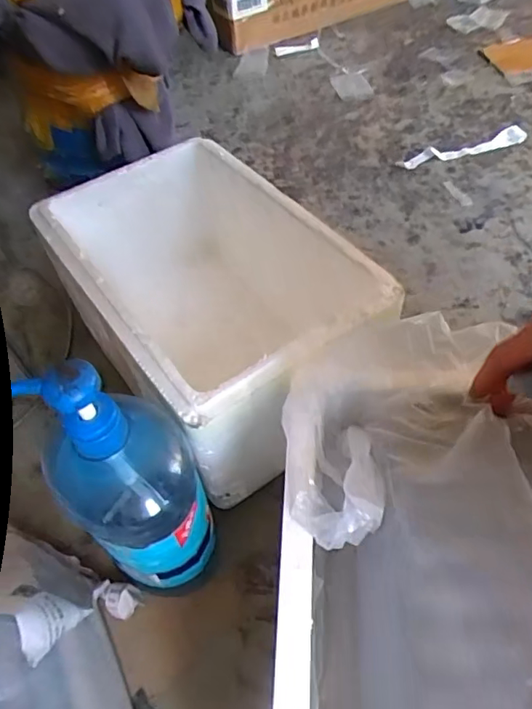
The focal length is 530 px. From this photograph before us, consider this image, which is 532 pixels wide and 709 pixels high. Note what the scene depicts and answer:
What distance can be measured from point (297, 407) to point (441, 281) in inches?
16.34

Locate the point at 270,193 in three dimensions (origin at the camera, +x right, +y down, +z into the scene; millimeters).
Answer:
(5, -160, 531)

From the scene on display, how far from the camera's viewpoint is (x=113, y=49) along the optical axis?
1.923ft

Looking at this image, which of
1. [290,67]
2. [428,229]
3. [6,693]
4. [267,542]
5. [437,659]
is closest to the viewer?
[437,659]

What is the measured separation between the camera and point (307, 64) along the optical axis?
1.016 meters

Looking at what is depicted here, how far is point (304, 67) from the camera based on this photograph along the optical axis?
1.014m

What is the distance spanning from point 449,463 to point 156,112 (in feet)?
1.928

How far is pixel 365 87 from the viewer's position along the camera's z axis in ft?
3.206

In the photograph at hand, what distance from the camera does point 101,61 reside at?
598 millimetres

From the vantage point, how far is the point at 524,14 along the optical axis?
1189 millimetres

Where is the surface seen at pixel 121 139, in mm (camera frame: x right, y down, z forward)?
(-191, -284, 702)

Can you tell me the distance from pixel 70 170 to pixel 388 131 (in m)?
0.520

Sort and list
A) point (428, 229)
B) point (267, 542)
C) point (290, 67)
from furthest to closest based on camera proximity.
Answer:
1. point (290, 67)
2. point (428, 229)
3. point (267, 542)

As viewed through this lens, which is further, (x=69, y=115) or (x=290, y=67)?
(x=290, y=67)

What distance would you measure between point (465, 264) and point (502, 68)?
0.565 meters

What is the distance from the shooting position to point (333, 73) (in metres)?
1.010

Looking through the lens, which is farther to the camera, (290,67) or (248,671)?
(290,67)

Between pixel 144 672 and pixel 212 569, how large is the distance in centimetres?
9.4

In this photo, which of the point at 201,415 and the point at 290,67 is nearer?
the point at 201,415

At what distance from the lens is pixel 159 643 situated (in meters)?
0.446

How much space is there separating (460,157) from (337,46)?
0.400m

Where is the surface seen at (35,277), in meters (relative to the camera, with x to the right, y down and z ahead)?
(-0.306, -0.103, 0.709)

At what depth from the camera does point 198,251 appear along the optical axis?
0.674 m
